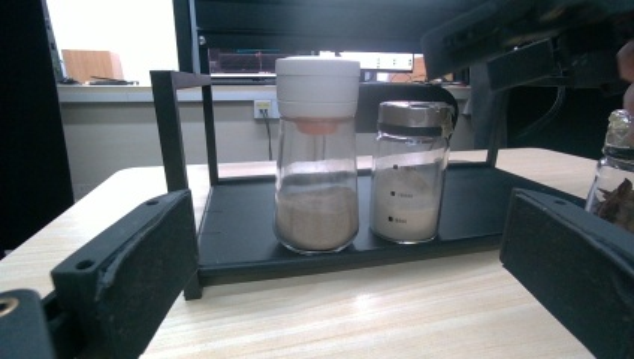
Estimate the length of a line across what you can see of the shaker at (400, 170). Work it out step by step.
True size ≈ 6.5 cm
Opposite edges: (372, 167), (444, 175)
Size in the image = sqrt((444 - 372)^2 + (175 - 167)^2) = 72 px
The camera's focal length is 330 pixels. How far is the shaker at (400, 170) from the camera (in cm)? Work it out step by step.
Distance from the camera = focal length * true size / size in the image = 330 * 6.5 / 72 = 29.8 cm
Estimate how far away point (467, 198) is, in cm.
41.6
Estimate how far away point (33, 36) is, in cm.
114.4
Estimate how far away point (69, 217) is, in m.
0.395
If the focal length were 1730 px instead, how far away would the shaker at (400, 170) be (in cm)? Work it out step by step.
Distance from the camera = focal length * true size / size in the image = 1730 * 6.5 / 72 = 156.2 cm
